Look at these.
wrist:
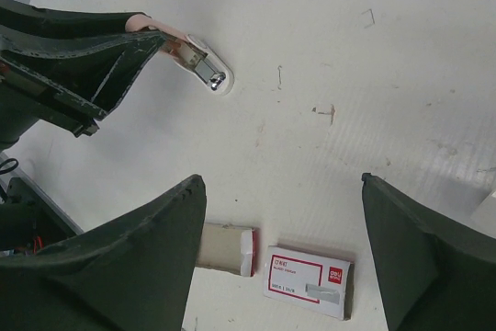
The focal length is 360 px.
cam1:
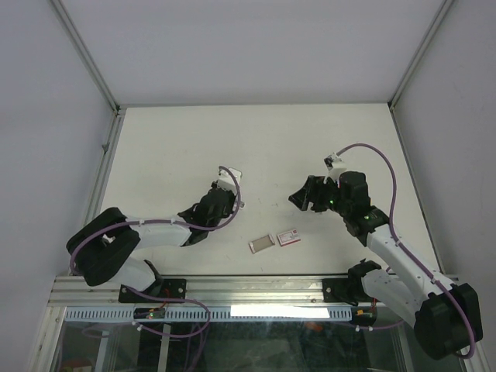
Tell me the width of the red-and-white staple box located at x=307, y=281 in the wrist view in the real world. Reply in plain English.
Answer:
To fit around the red-and-white staple box located at x=307, y=281 in the wrist view, the fingers should spread 3.7 cm.
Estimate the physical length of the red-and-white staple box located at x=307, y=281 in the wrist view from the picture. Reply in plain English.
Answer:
The maximum extent of the red-and-white staple box located at x=307, y=281 in the wrist view is roughly 6.8 cm.
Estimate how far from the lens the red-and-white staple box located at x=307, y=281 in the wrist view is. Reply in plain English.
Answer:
From where the picture was taken, the red-and-white staple box located at x=307, y=281 in the wrist view is about 25.4 cm away.
